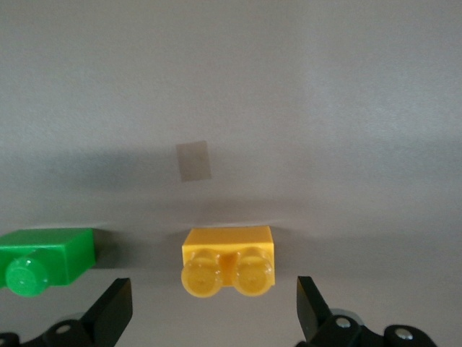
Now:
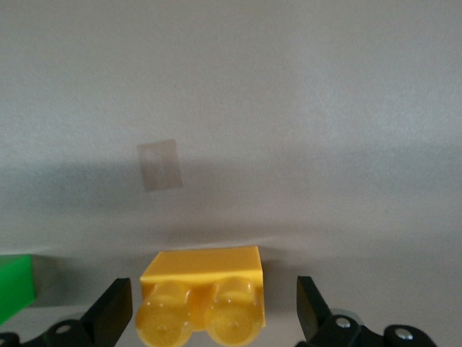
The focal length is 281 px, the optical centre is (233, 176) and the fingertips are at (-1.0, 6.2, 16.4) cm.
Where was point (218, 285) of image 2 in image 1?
[240, 253]
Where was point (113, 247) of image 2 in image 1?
[157, 224]
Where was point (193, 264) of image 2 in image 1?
[220, 237]
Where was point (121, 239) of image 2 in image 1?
[163, 218]
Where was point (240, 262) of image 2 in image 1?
[256, 237]
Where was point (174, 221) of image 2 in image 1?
[204, 205]
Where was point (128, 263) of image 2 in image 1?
[168, 237]
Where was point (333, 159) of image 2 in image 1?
[333, 152]
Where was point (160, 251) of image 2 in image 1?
[192, 228]
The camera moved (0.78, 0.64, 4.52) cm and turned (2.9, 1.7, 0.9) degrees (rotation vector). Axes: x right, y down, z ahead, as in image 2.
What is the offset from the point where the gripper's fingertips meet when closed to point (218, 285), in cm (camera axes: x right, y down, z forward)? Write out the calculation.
Match in image 1: (240, 253)
Lens distortion: small
Without the rotation = (240, 253) rotated by (-2.9, -1.7, -0.9) degrees = (233, 268)
Disparity in y = 268 - 285 = -17 px
Pixels from centre = 268 - 176 = 92 px
Depth = (focal length * move down - pixels from centre * move ahead) / disparity = (281 * 0.64 - 92 * 4.52) / (-17) = (179.84 - 415.84) / (-17) = -236 / (-17) = 13.9 cm
Right of the camera = (x - centre x) * depth / focal length = (218 - 233) * 13.9 / 281 = -0.7 cm
Down from the camera = (y - centre y) * depth / focal length = (285 - 176) * 13.9 / 281 = 5.4 cm
From the fingertips = (right, down, depth) - fingertips = (-0.7, 5.4, 13.9) - (-1.0, 6.2, 16.4) = (0.3, -0.8, -2.5) cm
Between the fingers? maybe
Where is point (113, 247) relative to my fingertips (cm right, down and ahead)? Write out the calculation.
Match in image 1: (157, 224)
Lens distortion: small
Without the rotation = (157, 224) rotated by (-2.9, -1.7, -0.9) degrees = (148, 241)
Disparity in x = 148 - 113 = 35 px
Pixels from centre = 148 - 233 = -85 px
Depth = (focal length * move right - pixels from centre * move ahead) / disparity = (281 * 0.78 - (-85) * 4.52) / 35 = (219.18 - (-384.2)) / 35 = 603.38 / 35 = 17.2 cm
Right of the camera = (x - centre x) * depth / focal length = (113 - 233) * 17.2 / 281 = -7.3 cm
Down from the camera = (y - centre y) * depth / focal length = (247 - 176) * 17.2 / 281 = 4.3 cm
From the fingertips = (right, down, depth) - fingertips = (-7.3, 4.3, 17.2) - (-1.0, 6.2, 16.4) = (-6.3, -1.9, 0.8) cm
Between the fingers? no
